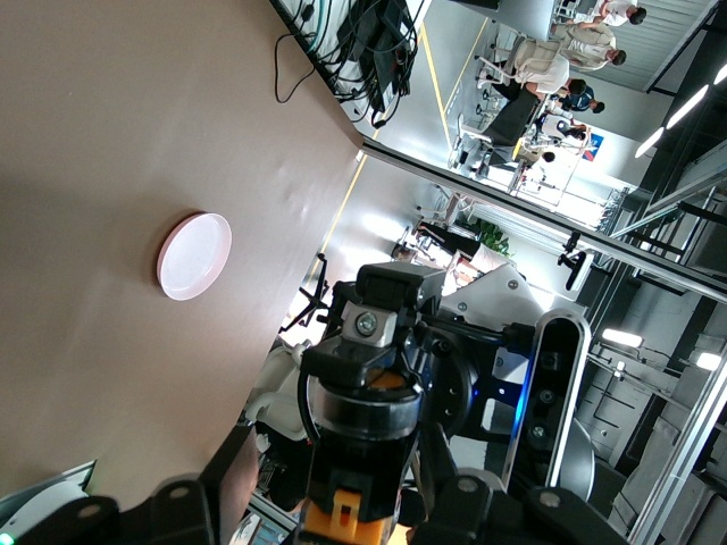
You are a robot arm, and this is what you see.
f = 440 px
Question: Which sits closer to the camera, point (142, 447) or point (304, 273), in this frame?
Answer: point (142, 447)

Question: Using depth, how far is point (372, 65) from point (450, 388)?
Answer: 1116mm

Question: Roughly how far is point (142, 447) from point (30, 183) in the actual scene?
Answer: 727mm

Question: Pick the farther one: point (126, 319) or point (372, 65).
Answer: point (372, 65)

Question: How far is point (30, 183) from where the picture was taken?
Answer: 541mm

